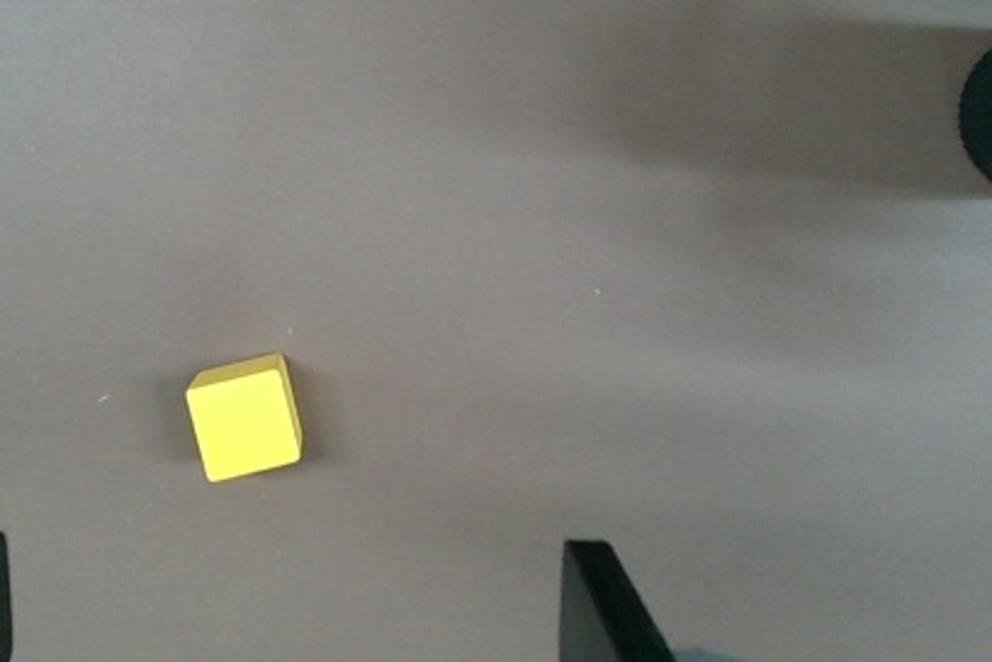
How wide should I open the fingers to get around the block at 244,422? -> About 5.5 cm, judging by the image.
